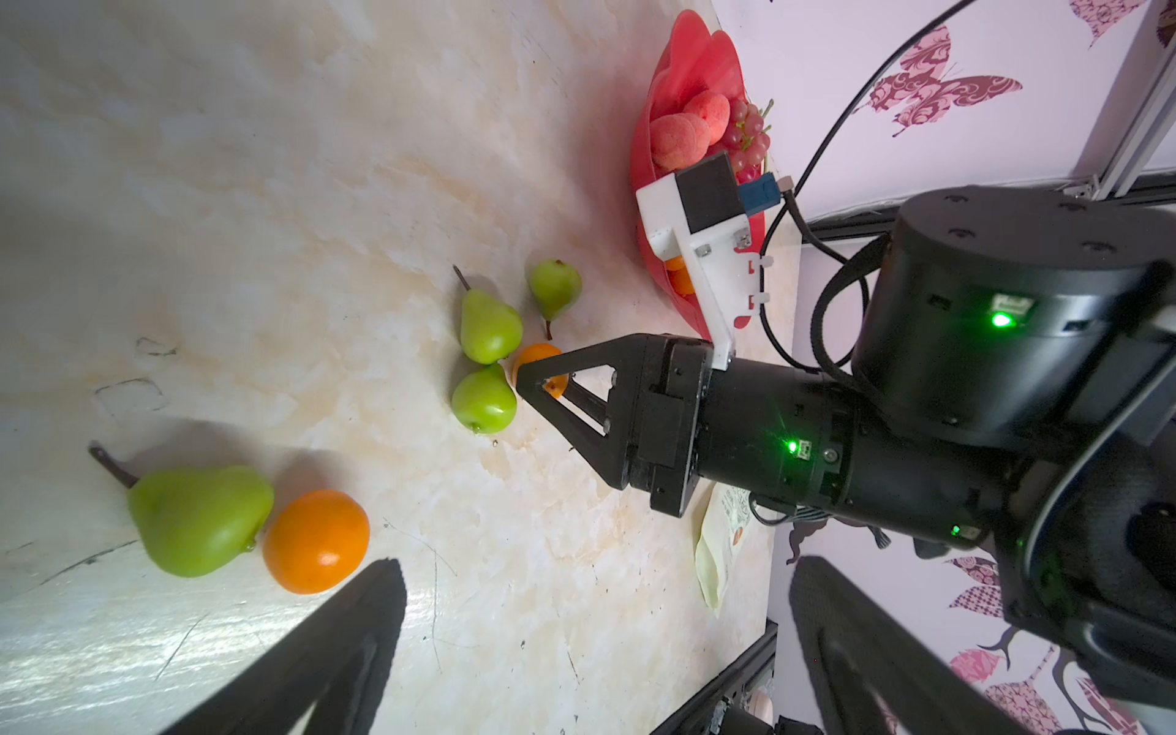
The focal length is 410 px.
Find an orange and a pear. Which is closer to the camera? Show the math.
Orange: at (316, 539), depth ≈ 14.0 cm
Pear: at (492, 325), depth ≈ 20.0 cm
Compare the depths: 14.0 < 20.0
Answer: orange
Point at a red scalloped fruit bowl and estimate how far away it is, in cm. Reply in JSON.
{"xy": [700, 59], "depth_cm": 34.3}
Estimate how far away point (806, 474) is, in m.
0.165
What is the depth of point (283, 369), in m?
0.155
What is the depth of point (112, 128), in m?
0.120
